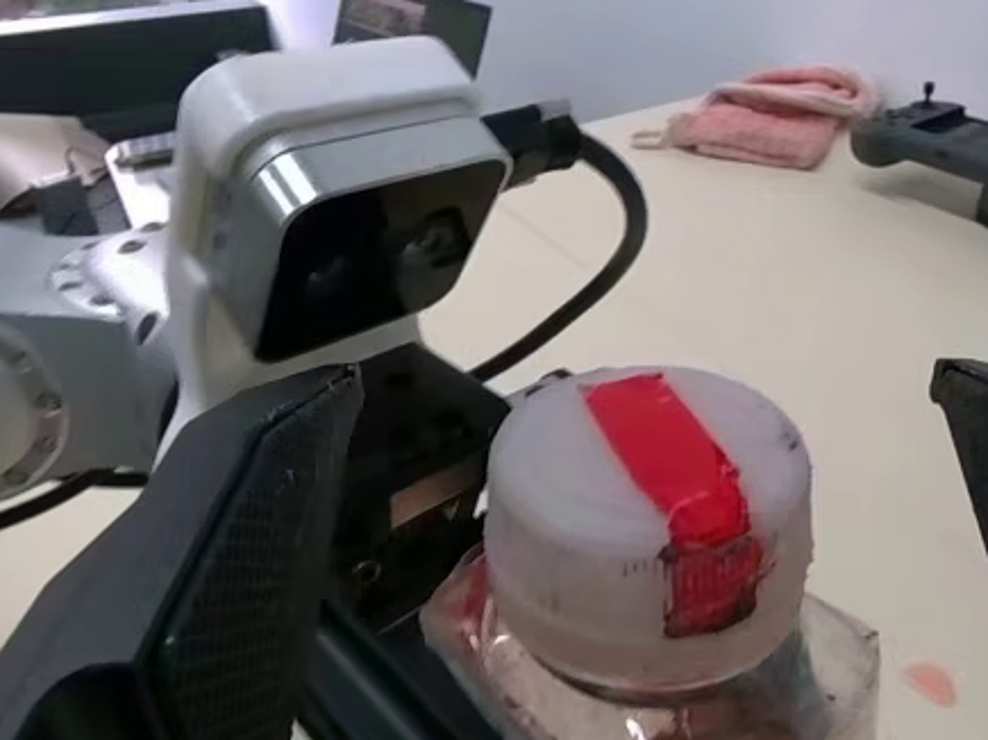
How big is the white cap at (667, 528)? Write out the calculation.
Physical size ≈ 3.4 cm
Endpoints: (487, 528), (809, 528)
Size in pixels = 809 - 487 = 322 px
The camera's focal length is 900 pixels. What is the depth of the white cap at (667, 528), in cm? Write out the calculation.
Distance from the camera = focal length · physical size / size in pixels = 900 · 3.4 / 322 = 9.5 cm
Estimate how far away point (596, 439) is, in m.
0.10
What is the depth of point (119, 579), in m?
0.06
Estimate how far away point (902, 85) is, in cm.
77.1
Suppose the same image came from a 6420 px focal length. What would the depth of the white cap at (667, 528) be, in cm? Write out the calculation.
Distance from the camera = focal length · physical size / size in pixels = 6420 · 3.4 / 322 = 67.8 cm
